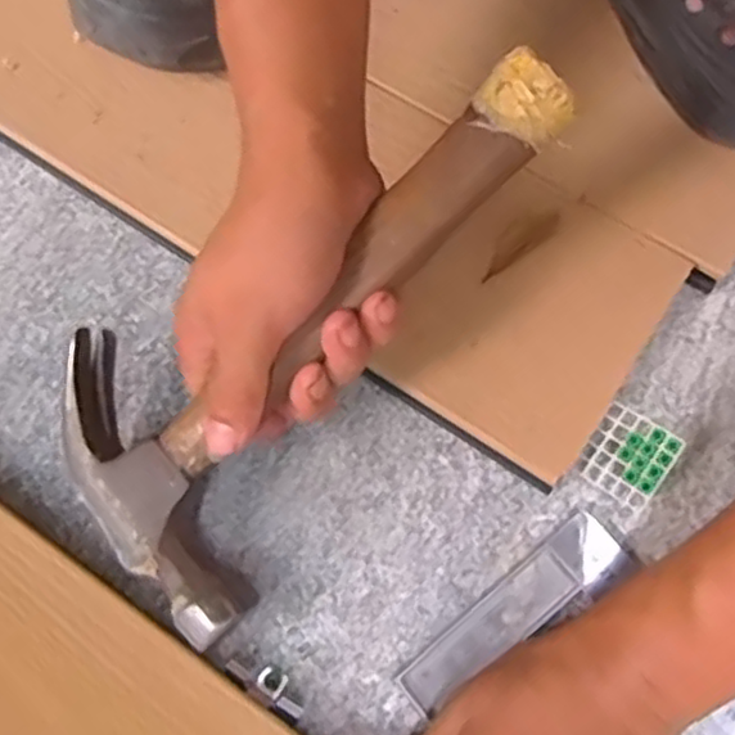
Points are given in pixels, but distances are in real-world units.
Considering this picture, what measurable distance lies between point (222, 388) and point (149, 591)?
11.6 centimetres

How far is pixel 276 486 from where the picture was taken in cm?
41.6

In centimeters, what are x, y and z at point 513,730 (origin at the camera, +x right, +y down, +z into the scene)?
(5.6, 14.1, 32.7)

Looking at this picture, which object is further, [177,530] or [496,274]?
[496,274]

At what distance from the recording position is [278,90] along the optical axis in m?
0.327

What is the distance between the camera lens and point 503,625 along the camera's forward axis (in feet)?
1.274

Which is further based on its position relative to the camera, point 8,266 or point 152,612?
point 8,266

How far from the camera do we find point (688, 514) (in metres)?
0.414

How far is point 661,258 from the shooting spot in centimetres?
43.4

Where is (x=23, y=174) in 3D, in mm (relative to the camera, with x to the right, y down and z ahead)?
(-197, -111, 478)

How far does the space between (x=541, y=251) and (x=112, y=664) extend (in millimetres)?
283

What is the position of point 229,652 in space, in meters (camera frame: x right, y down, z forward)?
(-0.063, 0.129, 0.382)

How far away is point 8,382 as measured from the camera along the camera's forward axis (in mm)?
431

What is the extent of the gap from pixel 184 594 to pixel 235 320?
12.5cm

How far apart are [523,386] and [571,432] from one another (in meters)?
0.032

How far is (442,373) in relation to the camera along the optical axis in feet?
1.367

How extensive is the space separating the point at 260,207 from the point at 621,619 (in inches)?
8.70

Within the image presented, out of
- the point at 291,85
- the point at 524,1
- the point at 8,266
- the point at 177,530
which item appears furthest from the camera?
the point at 524,1

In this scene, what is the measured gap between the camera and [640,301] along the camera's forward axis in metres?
0.427

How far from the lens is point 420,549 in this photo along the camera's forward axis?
40.5 cm

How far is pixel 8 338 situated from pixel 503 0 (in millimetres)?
354

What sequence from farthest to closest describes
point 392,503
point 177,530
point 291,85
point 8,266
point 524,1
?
point 524,1 > point 8,266 > point 392,503 > point 177,530 > point 291,85
